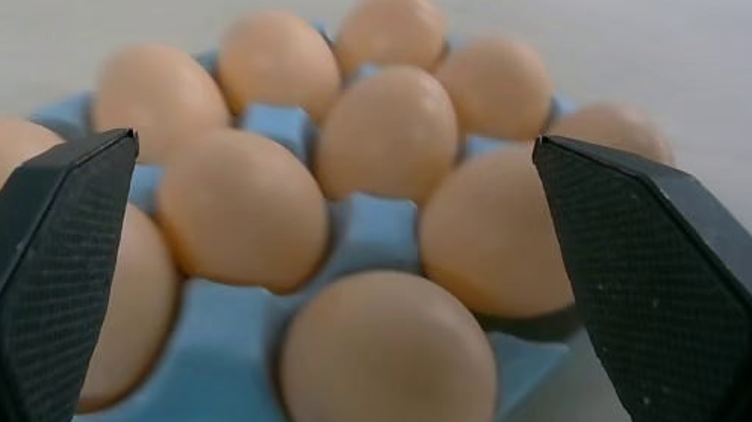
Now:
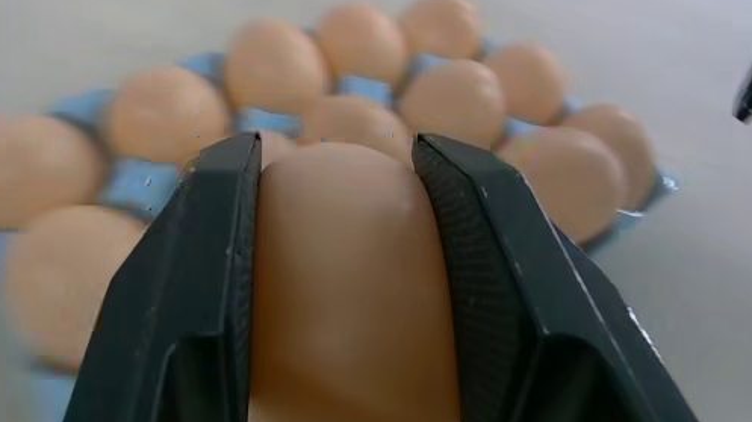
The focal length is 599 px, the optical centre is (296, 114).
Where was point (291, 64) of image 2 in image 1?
[169, 99]
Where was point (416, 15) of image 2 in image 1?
[357, 20]
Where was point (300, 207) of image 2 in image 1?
moved
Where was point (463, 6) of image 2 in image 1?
[417, 2]
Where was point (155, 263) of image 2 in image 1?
on the gripper
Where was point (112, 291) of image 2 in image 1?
on the gripper
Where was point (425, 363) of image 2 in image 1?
moved
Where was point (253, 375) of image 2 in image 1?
on the gripper
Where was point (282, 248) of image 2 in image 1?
moved
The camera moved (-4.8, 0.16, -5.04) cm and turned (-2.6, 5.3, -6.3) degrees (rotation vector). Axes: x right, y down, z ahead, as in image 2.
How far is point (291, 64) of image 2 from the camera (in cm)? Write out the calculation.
In image 1: (169, 99)
Lens distortion: small
Corrected for the turn = (169, 99) rotated by (2.6, -5.3, 6.3) degrees = (113, 54)
Parallax in x = 113 - 291 = -178 px
Pixels from centre = 113 - 296 = -183 px
Depth = (focal length · move right - pixels from centre · move ahead) / parallax = (599 · (-4.8) - (-183) · (-5.04)) / (-178) = (-2875.2 - 922.32) / (-178) = -3797.52 / (-178) = 21.3 cm
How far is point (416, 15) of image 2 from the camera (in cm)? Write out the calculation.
In image 1: (357, 20)
Lens distortion: small
Corrected for the turn = (357, 20) rotated by (2.6, -5.3, 6.3) degrees = (313, -3)
Parallax in x = 313 - 416 = -103 px
Pixels from centre = 313 - 296 = 17 px
Depth = (focal length · move right - pixels from centre · move ahead) / parallax = (599 · (-4.8) - 17 · (-5.04)) / (-103) = (-2875.2 - (-85.68)) / (-103) = -2789.52 / (-103) = 27.1 cm
